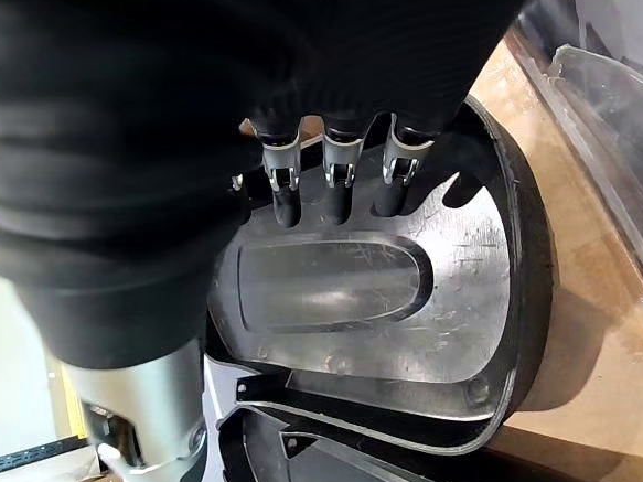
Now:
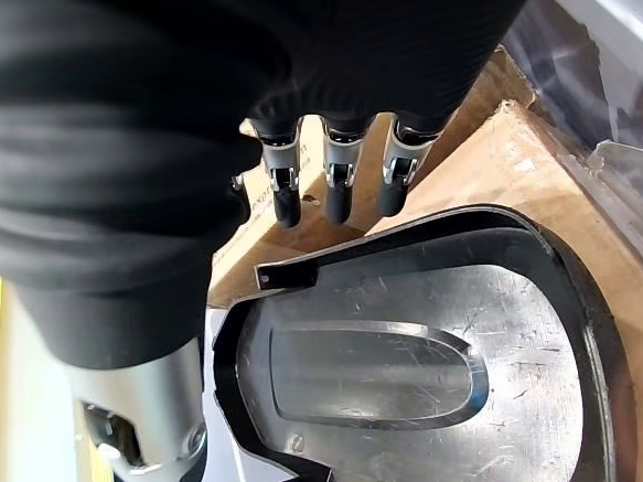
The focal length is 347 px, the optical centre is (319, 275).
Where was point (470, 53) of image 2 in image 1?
on the gripper
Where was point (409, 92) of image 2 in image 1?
on the gripper
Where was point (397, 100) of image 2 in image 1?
on the gripper
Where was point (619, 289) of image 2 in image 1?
[554, 184]
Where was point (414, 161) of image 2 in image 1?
on the gripper
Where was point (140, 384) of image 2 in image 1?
on the gripper
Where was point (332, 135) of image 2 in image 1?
on the gripper
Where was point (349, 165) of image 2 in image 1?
on the gripper
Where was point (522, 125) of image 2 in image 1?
hidden
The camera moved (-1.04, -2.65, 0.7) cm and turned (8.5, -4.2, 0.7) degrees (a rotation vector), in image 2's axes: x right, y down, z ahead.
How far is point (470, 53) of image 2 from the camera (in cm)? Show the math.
In image 1: it moves with the camera, so can't triangulate
Depth ≈ 7.0 cm
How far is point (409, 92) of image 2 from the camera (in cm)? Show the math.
In image 1: it moves with the camera, so can't triangulate
Depth ≈ 7.9 cm
